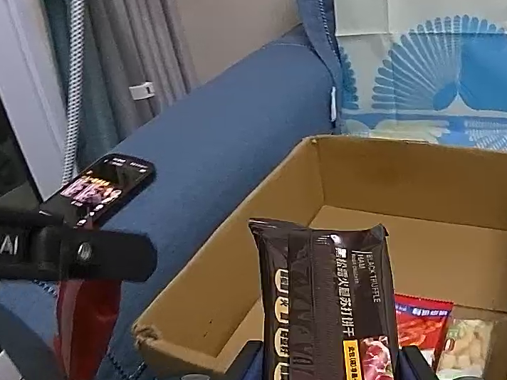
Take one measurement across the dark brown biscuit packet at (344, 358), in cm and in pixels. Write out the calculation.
True size ≈ 3.0 cm
Endpoints: (264, 360), (396, 357)
Size in the image = √((396 − 264)² + (360 − 357)²) = 132 px
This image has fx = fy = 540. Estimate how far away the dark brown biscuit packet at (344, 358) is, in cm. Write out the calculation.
Distance from the camera = focal length × true size ÷ size in the image = 540 × 3.0 ÷ 132 = 12.3 cm
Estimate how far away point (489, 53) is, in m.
0.764
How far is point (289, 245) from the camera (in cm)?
14.4
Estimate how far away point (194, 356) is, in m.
0.365
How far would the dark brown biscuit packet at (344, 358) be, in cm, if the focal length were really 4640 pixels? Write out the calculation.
Distance from the camera = focal length × true size ÷ size in the image = 4640 × 3.0 ÷ 132 = 105.5 cm
